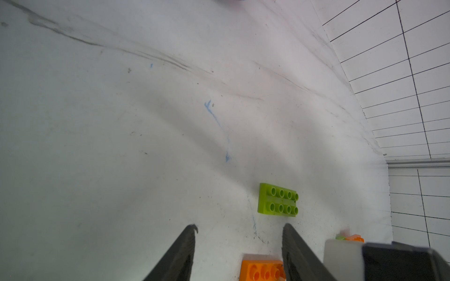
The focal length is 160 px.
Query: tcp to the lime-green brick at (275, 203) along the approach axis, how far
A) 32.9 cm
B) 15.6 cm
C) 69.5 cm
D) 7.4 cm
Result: D
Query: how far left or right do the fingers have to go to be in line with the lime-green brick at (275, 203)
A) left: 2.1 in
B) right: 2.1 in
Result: B
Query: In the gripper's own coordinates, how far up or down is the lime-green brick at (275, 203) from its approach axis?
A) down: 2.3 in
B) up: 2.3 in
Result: A
